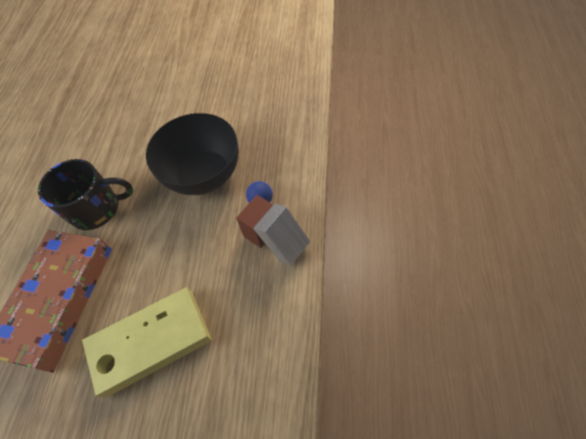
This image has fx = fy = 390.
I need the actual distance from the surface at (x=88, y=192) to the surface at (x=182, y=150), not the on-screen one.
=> 16 cm
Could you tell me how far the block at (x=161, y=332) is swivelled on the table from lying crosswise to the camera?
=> 28 deg
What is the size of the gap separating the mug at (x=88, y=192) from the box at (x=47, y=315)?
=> 2 cm
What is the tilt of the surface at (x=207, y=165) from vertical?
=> 90 deg
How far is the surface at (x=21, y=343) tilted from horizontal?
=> 0 deg
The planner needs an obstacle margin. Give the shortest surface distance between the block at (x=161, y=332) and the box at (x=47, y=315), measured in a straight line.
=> 3 cm
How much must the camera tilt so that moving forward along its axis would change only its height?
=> 30 deg
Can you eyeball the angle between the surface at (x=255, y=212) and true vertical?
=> 90 deg
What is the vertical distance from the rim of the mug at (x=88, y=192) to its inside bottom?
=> 7 cm
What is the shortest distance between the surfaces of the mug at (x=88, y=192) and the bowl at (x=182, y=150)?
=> 4 cm
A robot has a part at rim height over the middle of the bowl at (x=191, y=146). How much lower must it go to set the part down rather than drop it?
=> 6 cm
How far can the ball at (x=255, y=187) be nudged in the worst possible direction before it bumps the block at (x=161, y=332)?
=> 15 cm
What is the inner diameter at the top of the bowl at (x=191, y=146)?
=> 13 cm
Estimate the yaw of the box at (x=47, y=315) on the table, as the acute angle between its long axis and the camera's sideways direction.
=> 78 deg
